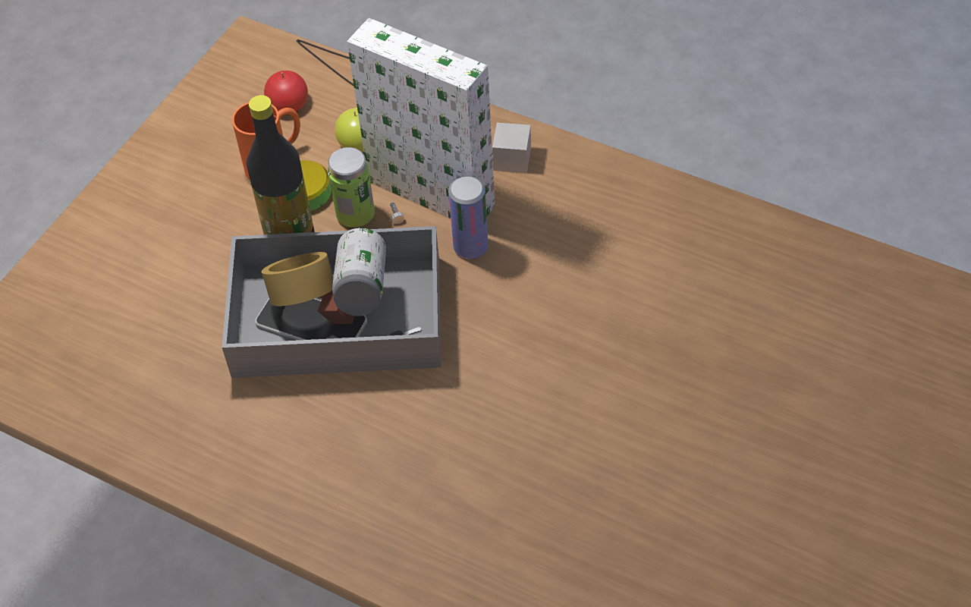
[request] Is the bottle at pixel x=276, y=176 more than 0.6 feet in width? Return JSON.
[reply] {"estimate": false}
